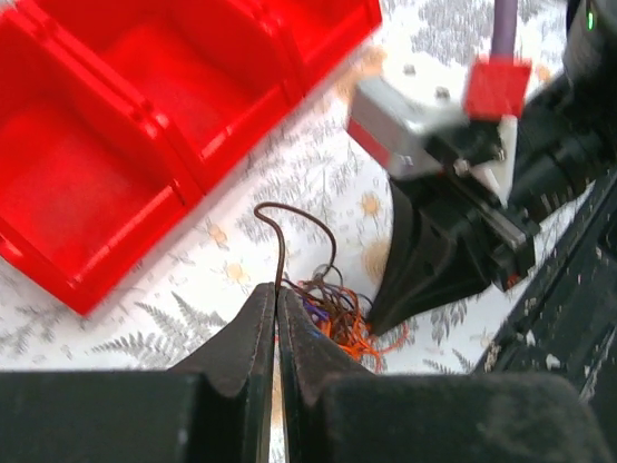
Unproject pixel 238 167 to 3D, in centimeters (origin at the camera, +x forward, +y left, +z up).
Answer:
(36.9, 5.9, 5.4)

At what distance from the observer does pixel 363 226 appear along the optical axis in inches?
14.88

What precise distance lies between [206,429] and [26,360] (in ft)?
1.029

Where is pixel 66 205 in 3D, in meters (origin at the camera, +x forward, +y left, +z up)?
(0.324, 0.186, 0.020)

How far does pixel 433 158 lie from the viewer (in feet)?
0.558

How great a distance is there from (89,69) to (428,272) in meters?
0.250

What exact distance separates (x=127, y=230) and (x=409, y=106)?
0.669 feet

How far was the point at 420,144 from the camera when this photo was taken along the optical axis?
16.7cm

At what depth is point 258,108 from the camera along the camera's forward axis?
33.9cm

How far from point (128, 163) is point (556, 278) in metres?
0.389

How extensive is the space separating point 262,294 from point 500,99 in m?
0.104

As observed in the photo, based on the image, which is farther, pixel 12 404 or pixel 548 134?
pixel 548 134

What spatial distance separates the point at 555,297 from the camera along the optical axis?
403 millimetres

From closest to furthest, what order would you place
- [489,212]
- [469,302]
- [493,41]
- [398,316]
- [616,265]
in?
[493,41]
[489,212]
[398,316]
[469,302]
[616,265]

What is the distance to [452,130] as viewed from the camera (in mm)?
163

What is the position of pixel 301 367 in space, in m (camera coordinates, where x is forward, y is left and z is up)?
(0.077, 0.001, -0.024)

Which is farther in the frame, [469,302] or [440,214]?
[469,302]

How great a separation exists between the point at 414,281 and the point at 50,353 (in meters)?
0.251

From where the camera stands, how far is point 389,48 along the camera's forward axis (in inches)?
17.57

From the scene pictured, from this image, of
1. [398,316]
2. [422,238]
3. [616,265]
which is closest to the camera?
[422,238]

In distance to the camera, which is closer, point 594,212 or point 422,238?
point 422,238

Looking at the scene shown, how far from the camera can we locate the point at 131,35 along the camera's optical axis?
384mm

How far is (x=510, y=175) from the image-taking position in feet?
0.627
